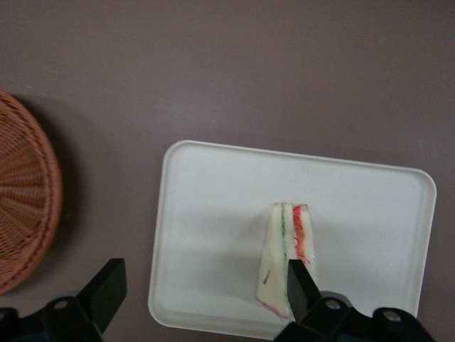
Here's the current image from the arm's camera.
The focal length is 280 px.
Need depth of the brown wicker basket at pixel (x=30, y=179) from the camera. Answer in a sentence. The brown wicker basket at pixel (x=30, y=179) lies at roughly 14.9 inches from the camera.
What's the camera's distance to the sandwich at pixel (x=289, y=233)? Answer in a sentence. The range from the camera to the sandwich at pixel (x=289, y=233) is 15.0 inches.
